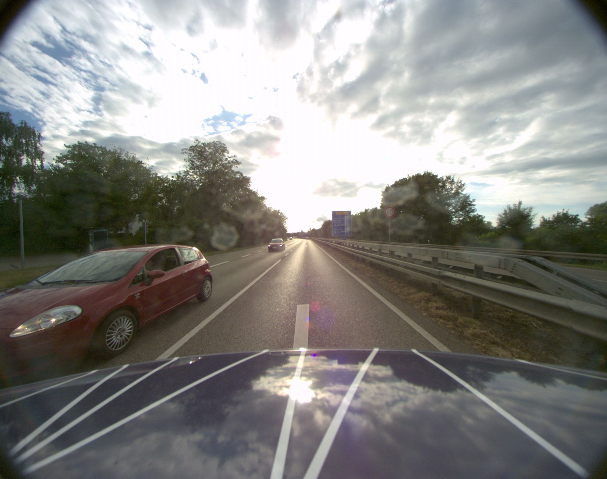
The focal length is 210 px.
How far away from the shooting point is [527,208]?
30.0 meters

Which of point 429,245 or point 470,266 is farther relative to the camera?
point 429,245

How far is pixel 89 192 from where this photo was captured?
2644cm

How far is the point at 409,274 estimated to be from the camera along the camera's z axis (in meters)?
5.65

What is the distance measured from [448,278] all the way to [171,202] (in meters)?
55.4

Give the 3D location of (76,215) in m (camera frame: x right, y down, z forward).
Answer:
(-27.04, -3.11, 25.31)

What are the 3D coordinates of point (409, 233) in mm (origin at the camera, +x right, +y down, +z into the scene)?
(17749, -1501, 36128)

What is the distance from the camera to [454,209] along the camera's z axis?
28.4m

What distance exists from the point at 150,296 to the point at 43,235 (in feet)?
103

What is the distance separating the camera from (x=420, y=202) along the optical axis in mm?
30603

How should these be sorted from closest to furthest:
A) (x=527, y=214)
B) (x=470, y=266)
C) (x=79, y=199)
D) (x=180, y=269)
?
(x=470, y=266) → (x=180, y=269) → (x=79, y=199) → (x=527, y=214)

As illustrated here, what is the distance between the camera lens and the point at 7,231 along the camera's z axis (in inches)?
821

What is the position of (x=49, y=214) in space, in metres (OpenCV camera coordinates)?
(-28.10, -3.03, 23.51)

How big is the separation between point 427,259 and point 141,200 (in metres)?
45.6

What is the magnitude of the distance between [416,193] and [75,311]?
114 feet

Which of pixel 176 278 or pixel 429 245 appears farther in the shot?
pixel 429 245

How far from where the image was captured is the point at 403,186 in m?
36.4

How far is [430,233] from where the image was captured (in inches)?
1241

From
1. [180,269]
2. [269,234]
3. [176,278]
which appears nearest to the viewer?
[176,278]

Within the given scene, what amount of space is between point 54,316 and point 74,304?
0.23 meters

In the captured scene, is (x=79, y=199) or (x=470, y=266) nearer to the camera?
(x=470, y=266)

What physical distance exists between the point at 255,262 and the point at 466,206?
1223 inches

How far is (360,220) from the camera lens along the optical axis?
65063 mm
